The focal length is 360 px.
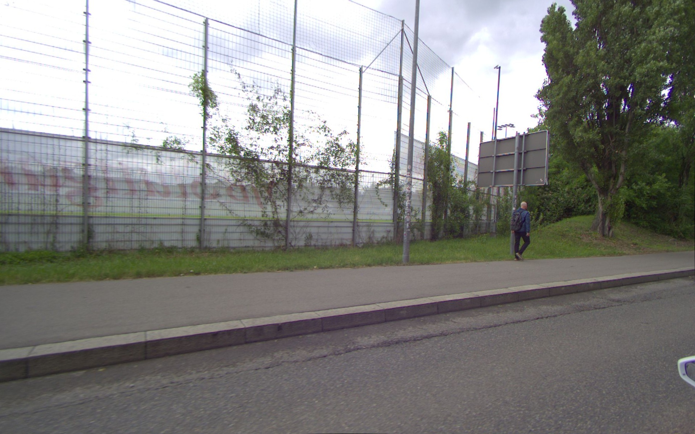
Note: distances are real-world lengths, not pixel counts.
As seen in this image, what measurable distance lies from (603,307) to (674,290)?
3.32m

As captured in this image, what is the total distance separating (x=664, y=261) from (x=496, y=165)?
6177mm

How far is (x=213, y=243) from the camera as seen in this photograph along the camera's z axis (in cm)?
993

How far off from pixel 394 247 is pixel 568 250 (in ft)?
25.9

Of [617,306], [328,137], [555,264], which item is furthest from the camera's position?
[328,137]

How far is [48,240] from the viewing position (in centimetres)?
792

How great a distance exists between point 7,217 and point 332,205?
26.3 ft

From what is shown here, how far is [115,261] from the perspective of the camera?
286 inches

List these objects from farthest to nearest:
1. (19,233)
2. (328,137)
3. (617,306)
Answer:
1. (328,137)
2. (19,233)
3. (617,306)

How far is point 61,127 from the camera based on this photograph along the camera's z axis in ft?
26.0

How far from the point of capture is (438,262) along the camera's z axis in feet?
31.6

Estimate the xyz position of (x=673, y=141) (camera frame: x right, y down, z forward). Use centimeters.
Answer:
(2198, -510, 2422)

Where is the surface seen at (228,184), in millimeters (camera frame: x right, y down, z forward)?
(-3447, -952, 10066)

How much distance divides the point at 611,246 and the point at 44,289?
19.8 meters

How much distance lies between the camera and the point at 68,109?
7.95 metres

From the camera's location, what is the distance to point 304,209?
1144 cm

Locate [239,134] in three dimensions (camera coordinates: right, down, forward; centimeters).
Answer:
(-316, -235, 1020)

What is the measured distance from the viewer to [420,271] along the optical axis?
8.11m

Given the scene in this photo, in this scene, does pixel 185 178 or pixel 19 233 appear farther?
pixel 185 178

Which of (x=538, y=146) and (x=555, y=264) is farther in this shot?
(x=538, y=146)

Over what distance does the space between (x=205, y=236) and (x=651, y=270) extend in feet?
40.2

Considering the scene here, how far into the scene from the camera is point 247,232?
10.5m

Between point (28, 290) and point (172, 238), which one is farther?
point (172, 238)
